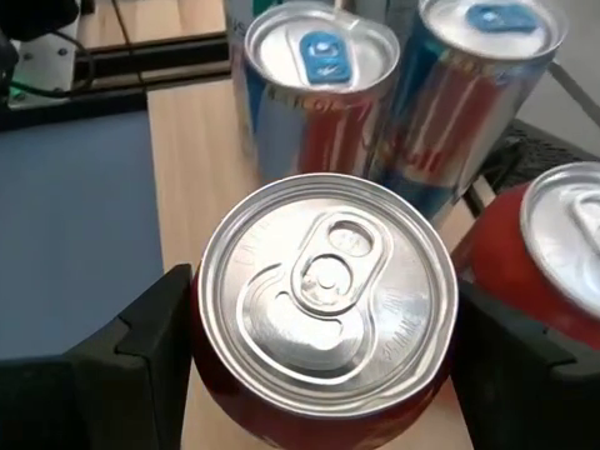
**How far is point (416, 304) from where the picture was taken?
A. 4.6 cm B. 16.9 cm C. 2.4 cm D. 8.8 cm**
D

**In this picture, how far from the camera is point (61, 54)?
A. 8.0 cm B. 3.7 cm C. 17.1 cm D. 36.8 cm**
D

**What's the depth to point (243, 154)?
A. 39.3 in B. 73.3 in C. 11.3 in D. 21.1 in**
C

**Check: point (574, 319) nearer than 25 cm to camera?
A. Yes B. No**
A

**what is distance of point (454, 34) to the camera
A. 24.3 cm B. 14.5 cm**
B

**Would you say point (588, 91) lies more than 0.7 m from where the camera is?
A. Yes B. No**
A

